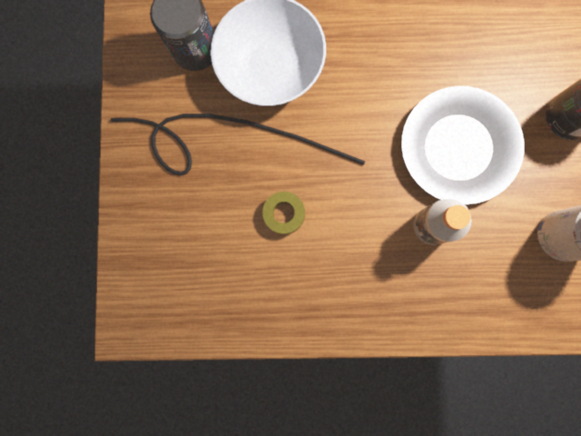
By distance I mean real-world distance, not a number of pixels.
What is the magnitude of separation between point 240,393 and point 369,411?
1.270 ft

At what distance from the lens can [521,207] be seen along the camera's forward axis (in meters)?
0.68

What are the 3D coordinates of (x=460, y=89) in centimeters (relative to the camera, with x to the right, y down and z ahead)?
(25.2, -19.0, 68.2)

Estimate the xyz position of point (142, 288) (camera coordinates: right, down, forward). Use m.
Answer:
(-0.220, 0.105, 0.687)

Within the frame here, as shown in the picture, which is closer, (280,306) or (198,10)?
(198,10)

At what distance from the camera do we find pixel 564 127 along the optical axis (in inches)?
25.97

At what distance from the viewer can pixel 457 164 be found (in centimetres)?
68.6

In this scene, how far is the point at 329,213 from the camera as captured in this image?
2.262 ft

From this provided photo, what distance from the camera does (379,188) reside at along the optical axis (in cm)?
69.1

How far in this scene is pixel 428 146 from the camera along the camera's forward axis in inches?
27.20

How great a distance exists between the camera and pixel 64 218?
145.0 centimetres

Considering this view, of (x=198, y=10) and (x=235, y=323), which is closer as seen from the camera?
(x=198, y=10)

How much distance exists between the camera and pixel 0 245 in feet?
4.75

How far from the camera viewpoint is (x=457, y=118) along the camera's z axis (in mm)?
694

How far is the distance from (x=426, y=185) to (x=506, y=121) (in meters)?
0.15

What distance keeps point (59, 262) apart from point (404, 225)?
1172 millimetres

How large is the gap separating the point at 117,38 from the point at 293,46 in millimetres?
281

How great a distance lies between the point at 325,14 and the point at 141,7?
29.4 cm

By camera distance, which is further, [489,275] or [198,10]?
[489,275]

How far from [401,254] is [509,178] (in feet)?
0.62

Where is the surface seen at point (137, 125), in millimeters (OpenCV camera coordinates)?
(-237, -143, 715)
